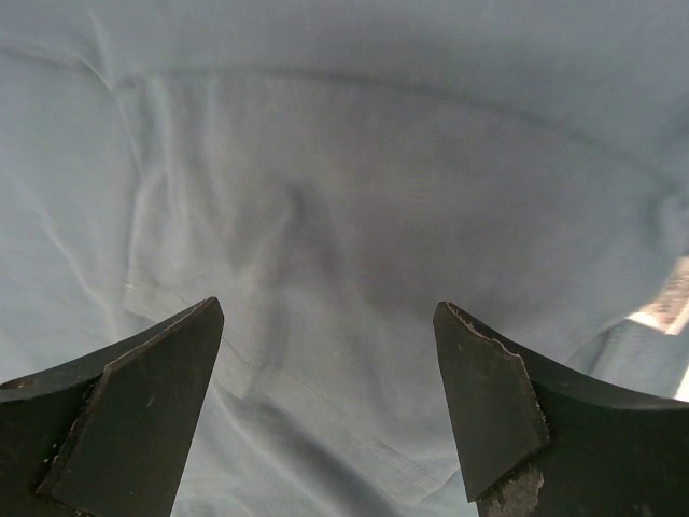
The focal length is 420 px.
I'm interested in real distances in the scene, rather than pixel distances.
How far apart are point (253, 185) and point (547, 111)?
0.11 meters

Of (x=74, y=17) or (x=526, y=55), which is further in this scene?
(x=74, y=17)

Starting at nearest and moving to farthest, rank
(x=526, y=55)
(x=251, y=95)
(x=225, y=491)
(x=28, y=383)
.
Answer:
(x=28, y=383) → (x=526, y=55) → (x=251, y=95) → (x=225, y=491)

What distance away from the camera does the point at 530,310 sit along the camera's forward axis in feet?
0.52

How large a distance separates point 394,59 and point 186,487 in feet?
0.93

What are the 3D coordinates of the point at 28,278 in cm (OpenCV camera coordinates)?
(-18.4, 0.8, 24.2)

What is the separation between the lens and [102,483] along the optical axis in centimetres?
7.8

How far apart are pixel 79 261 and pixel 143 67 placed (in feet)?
0.37

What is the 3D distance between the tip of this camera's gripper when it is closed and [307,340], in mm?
50

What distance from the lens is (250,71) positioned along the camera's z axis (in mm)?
155

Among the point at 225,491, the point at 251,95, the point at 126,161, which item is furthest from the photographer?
the point at 225,491

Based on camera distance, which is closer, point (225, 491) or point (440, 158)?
point (440, 158)

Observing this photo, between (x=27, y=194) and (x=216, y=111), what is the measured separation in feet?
0.41

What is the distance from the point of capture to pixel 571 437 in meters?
0.06

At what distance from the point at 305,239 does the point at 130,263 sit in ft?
0.32

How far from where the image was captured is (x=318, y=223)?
169mm

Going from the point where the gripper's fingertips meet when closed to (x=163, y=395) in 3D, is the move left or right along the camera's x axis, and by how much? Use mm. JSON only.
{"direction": "left", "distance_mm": 38}

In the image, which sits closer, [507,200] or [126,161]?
[507,200]

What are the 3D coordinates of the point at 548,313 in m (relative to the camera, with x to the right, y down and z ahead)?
(0.076, 0.018, 0.157)

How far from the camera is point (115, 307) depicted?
232mm

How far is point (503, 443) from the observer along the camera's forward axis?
8.9 centimetres

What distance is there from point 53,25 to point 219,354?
16.4 centimetres

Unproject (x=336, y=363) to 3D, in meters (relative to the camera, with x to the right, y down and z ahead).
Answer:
(-0.004, 0.047, 0.200)

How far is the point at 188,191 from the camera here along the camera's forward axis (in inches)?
7.08

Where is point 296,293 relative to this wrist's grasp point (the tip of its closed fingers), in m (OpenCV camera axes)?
(-0.015, -0.004, 0.034)

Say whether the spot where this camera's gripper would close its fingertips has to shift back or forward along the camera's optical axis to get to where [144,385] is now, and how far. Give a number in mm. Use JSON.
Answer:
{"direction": "back", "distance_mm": 56}

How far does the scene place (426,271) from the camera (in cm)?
16.5
